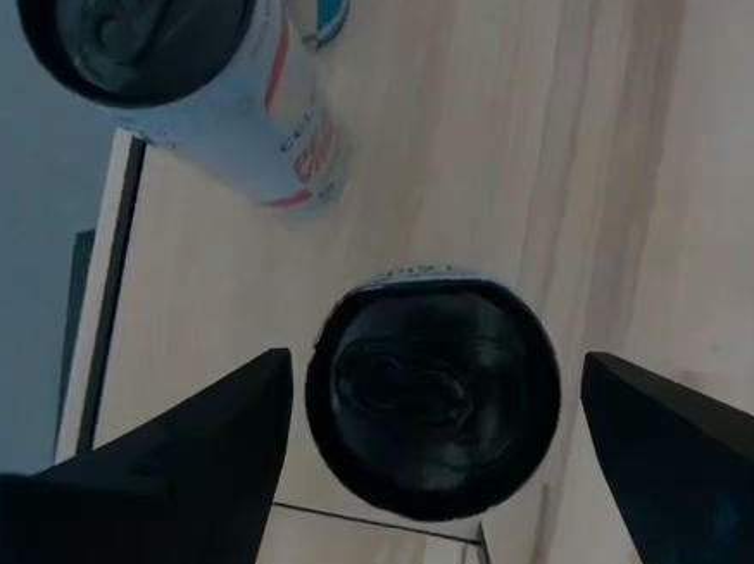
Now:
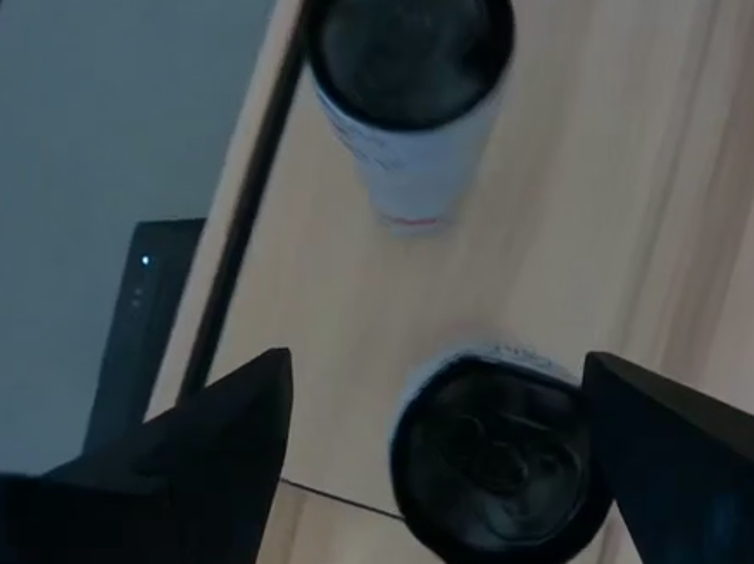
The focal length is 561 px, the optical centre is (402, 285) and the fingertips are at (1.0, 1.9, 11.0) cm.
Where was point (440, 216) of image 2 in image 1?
[314, 190]
